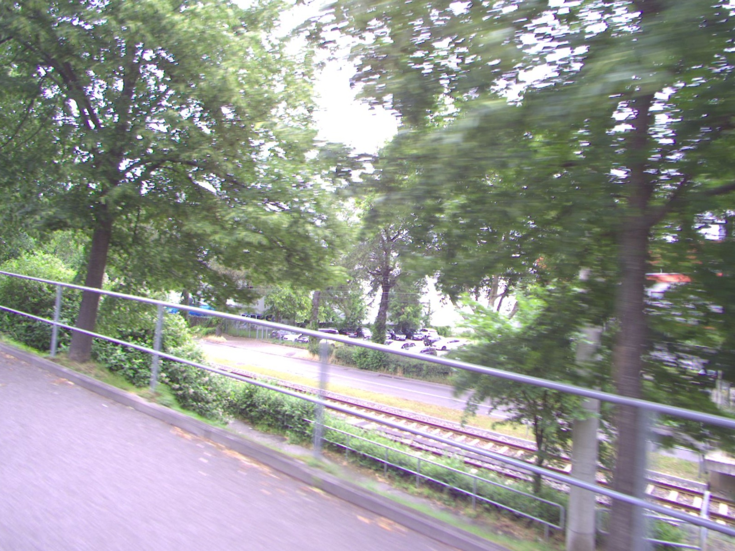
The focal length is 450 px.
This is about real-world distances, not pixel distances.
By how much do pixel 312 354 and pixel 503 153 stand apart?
40206 millimetres

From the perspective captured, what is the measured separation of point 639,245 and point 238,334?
5750 centimetres

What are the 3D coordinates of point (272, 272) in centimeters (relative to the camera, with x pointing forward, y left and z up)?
(793, 164, 4)

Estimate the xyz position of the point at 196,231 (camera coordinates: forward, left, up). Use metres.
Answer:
(5.85, 2.16, 0.54)

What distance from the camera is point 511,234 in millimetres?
3597

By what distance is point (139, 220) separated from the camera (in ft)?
31.2

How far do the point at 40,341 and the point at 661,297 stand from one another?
15.8 meters

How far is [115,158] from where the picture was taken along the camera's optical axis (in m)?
7.46

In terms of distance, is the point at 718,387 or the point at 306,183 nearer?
the point at 718,387

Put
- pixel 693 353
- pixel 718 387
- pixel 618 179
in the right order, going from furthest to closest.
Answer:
pixel 693 353 → pixel 718 387 → pixel 618 179

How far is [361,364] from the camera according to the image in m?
36.5

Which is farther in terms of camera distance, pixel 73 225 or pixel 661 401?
pixel 73 225

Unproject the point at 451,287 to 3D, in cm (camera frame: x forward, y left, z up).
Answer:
(492, -93, -12)

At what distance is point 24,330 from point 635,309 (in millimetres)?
15865

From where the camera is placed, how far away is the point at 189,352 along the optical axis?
51.3ft

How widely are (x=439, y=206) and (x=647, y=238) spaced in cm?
141

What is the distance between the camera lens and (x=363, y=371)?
36.1 metres

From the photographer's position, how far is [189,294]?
8.53 m

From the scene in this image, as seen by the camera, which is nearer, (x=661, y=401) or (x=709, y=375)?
(x=709, y=375)

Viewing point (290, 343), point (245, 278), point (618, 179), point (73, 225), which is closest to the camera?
point (618, 179)

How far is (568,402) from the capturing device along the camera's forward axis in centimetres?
866

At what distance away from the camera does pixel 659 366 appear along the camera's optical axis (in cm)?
379

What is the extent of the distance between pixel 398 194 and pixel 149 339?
13.0 meters
